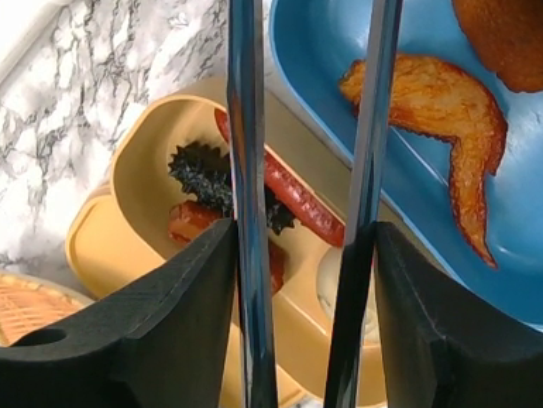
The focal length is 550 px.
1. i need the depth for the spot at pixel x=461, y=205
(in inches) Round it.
I'd say 9 in.
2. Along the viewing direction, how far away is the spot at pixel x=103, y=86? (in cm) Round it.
Close to 32 cm.
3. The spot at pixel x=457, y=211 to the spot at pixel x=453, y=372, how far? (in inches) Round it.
Looks like 8 in.
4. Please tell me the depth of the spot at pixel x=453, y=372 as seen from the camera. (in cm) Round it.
The depth is 6 cm.
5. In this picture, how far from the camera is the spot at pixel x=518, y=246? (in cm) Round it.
26 cm.
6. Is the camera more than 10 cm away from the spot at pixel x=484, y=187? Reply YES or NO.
YES
